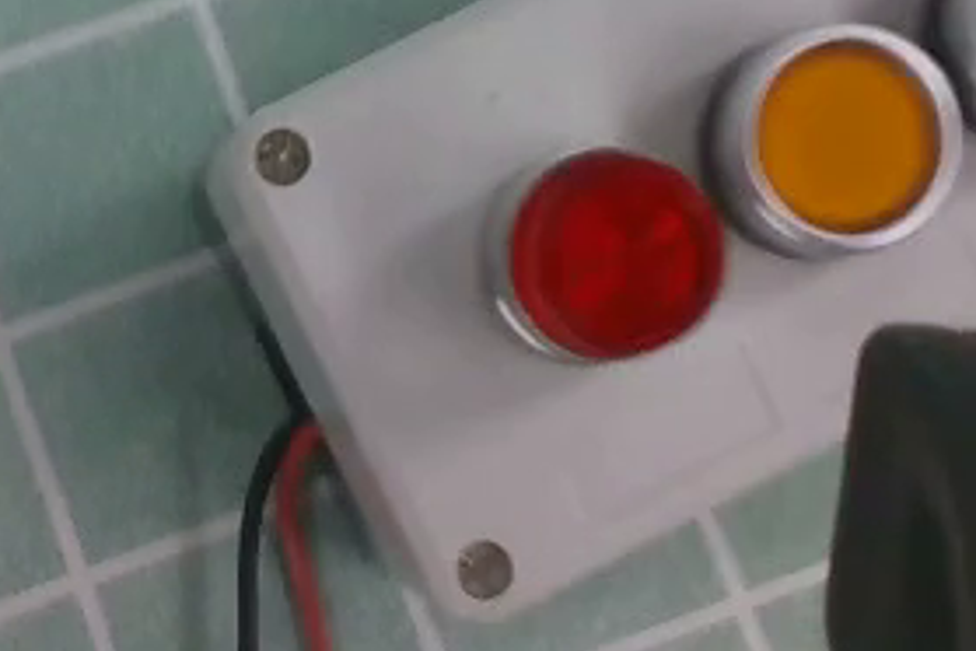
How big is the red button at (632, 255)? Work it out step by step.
Physical size ≈ 2.6 cm
Opposite edges: (508, 255), (722, 255)
Apparent size = 722 - 508 = 214 px
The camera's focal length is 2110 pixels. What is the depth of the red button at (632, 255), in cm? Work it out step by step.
Distance from the camera = focal length × physical size / apparent size = 2110 × 2.6 / 214 = 25.6 cm
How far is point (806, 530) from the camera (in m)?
0.332
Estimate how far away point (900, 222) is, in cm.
25.9
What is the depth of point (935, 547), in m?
0.097
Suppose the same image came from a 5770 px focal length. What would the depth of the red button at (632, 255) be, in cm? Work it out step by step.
Distance from the camera = focal length × physical size / apparent size = 5770 × 2.6 / 214 = 70.1 cm
